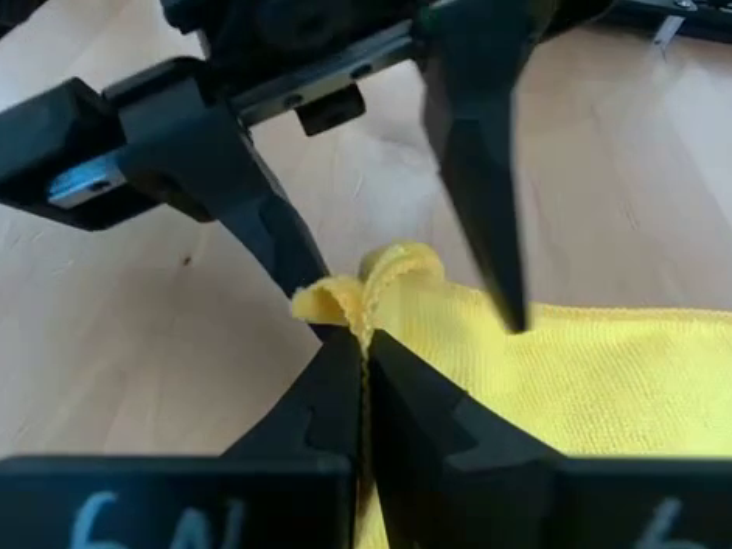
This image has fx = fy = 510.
How far into the scene is the spot at <507, 146>, counting from the camera? Tell me briefly. The spot at <507, 146> is at a depth of 12.4 cm.
The spot at <81, 160> — depth? Answer in a sentence. In this image, the depth of the spot at <81, 160> is roughly 11.9 cm.
How much distance separates the camera from the spot at <191, 89>? Answer in a sentence. Relative to the camera, the spot at <191, 89> sits at a depth of 11.7 cm.
Estimate how far the spot at <507, 146> lies from the spot at <191, 89> in the physical scene. Answer in a sentence. The distance from the spot at <191, 89> to the spot at <507, 146> is 7.7 cm.
closer one? the spot at <721, 209> / the spot at <605, 98>
Answer in a sentence. Of the spot at <721, 209> and the spot at <605, 98>, the shallower in depth is the spot at <721, 209>.
Which is farther away in this picture, the spot at <334, 258> or the spot at <140, 316>? Answer in a sentence. For the spot at <334, 258> versus the spot at <140, 316>, the deeper object is the spot at <334, 258>.
Quick check: how far is the spot at <721, 209> from the spot at <140, 316>? Answer in a sentence. The segment joining the spot at <721, 209> and the spot at <140, 316> has a length of 25.7 cm.
